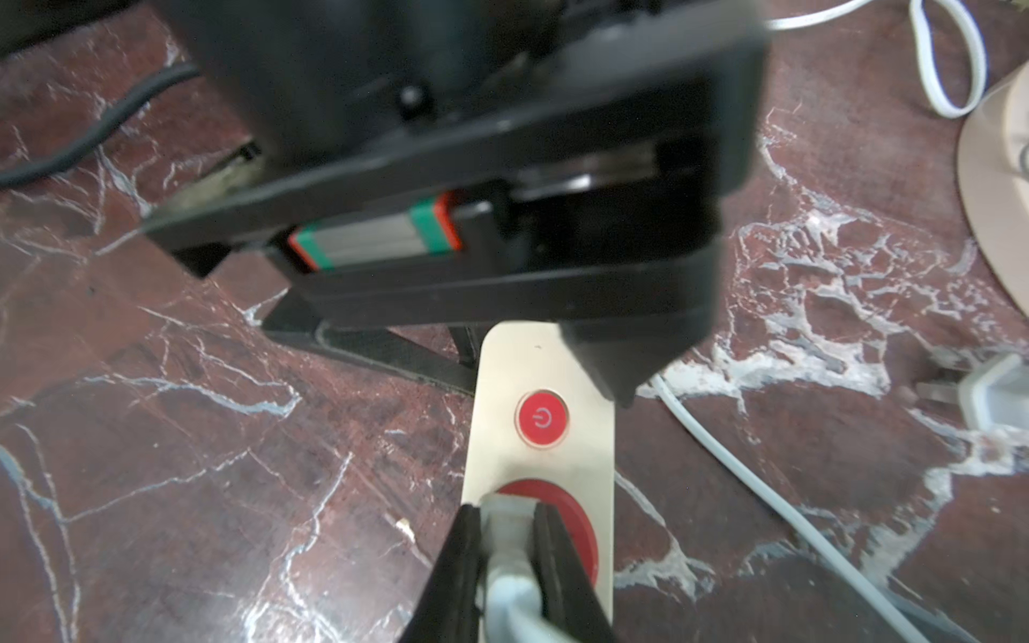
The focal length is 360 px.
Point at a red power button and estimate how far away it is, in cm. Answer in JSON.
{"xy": [541, 411], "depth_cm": 11.4}
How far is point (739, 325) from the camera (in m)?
0.159
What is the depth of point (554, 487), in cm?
10.6
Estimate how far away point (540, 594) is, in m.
0.065
